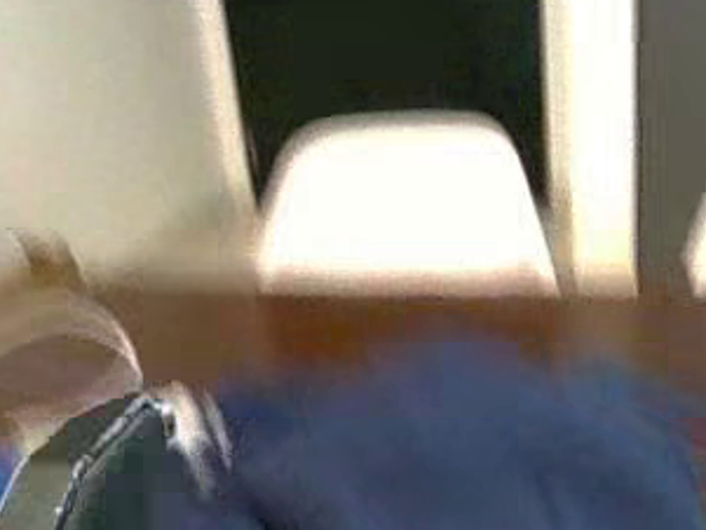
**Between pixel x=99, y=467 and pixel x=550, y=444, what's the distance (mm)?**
262 mm

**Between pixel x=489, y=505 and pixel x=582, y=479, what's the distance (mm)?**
34 mm

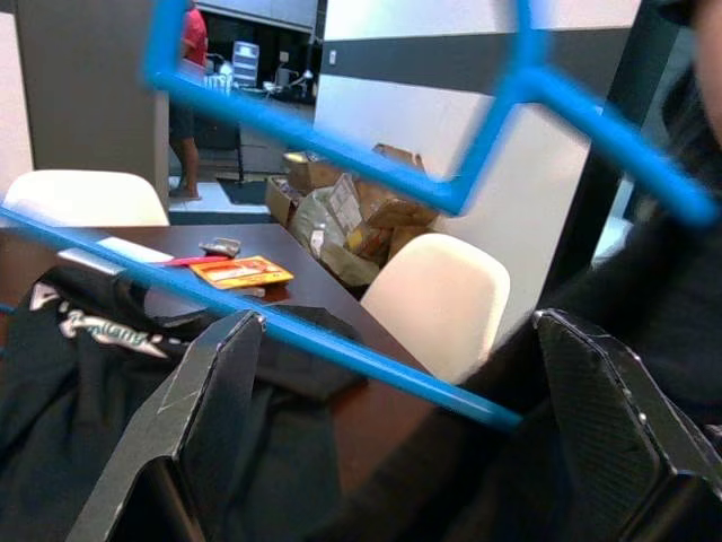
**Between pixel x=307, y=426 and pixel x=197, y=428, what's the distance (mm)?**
358 mm

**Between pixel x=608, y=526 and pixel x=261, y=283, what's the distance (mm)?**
602 mm

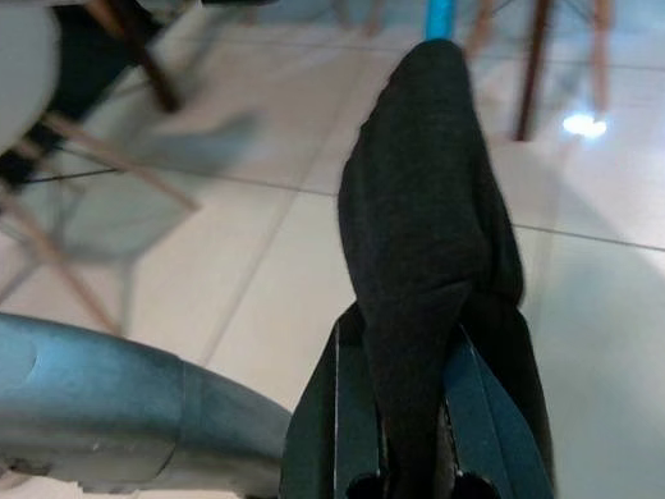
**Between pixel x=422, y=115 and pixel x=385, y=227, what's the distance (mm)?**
24 mm

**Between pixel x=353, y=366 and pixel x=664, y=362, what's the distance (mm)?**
931 mm

